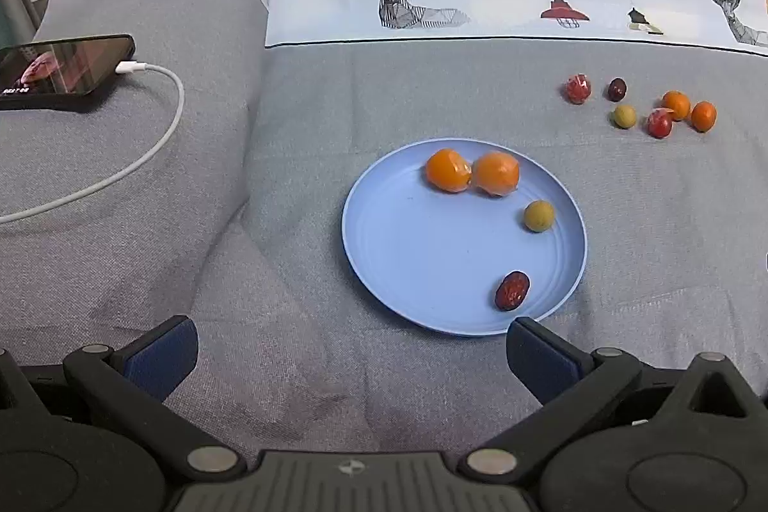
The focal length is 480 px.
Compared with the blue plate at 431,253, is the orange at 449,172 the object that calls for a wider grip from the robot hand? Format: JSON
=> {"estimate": "no"}
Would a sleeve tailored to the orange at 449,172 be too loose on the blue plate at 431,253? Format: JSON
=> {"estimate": "no"}
